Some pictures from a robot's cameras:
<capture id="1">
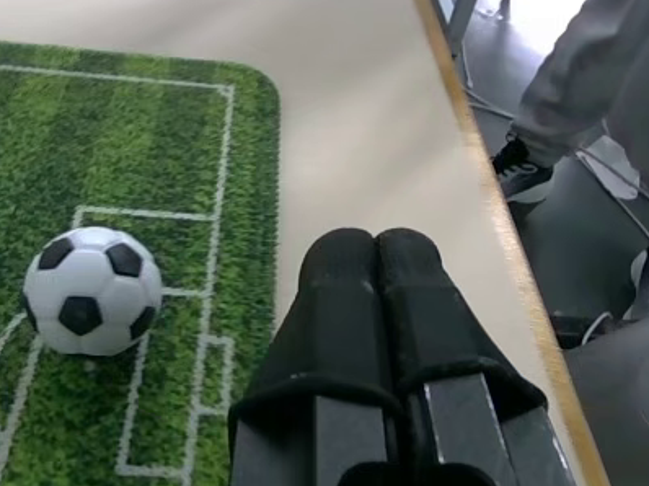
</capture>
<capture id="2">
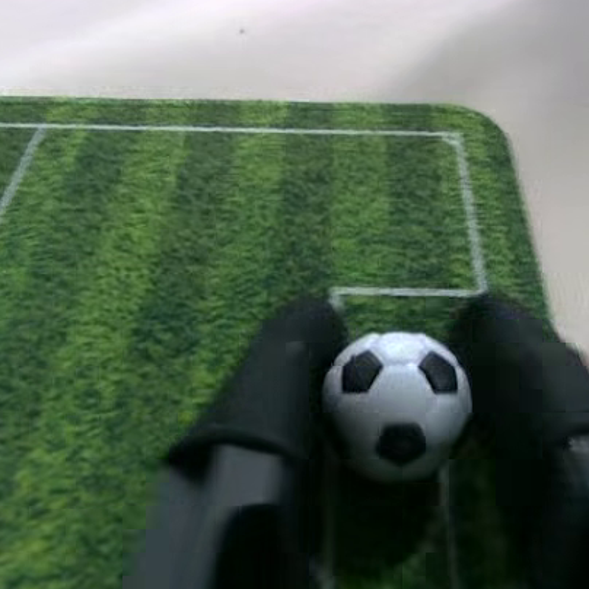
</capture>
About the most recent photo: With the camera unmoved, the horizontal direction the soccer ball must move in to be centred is left.
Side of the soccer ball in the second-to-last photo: left.
